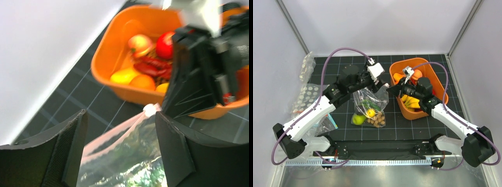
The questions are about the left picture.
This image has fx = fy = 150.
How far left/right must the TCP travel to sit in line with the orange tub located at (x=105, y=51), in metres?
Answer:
About 0.052 m left.
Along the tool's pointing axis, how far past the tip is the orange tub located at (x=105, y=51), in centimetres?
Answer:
Something like 31.1 cm.
